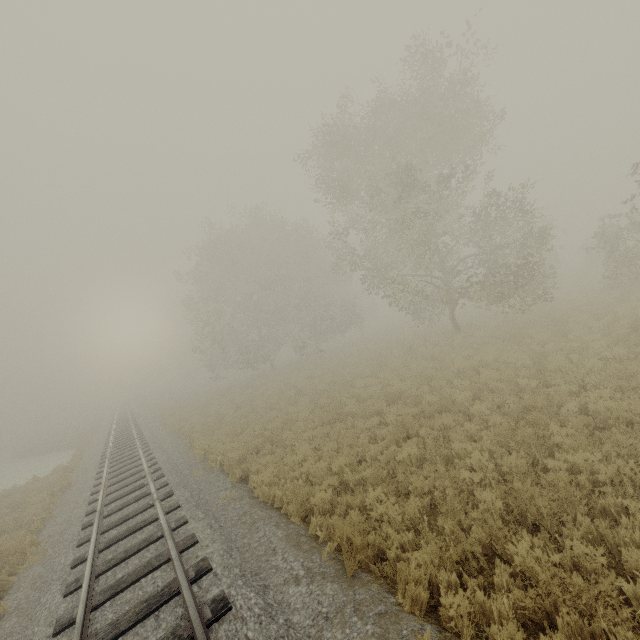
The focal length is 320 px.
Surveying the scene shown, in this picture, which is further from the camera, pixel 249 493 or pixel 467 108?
pixel 467 108

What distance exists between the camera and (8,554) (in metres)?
10.6

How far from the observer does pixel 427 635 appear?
139 inches

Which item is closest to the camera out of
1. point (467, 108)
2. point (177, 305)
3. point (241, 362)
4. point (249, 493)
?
point (249, 493)

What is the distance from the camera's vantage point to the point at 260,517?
7297mm

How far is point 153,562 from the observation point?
21.6ft

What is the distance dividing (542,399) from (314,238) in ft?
92.2

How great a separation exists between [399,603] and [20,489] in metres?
24.7

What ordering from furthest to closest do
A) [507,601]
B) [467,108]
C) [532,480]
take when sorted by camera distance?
[467,108]
[532,480]
[507,601]

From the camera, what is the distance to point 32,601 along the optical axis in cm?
704

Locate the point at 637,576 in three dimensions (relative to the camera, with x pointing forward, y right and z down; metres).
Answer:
(3.96, 3.93, 3.17)

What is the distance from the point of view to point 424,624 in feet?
13.2

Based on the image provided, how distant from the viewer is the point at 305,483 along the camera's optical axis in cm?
865

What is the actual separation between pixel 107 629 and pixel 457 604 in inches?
215

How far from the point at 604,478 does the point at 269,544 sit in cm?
592

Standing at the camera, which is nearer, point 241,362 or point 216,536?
point 216,536

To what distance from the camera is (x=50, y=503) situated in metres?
14.6

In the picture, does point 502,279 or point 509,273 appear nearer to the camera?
point 509,273

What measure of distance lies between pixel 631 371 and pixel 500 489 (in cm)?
555

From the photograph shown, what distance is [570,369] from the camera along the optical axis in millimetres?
9883

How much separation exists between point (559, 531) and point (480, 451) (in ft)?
8.72
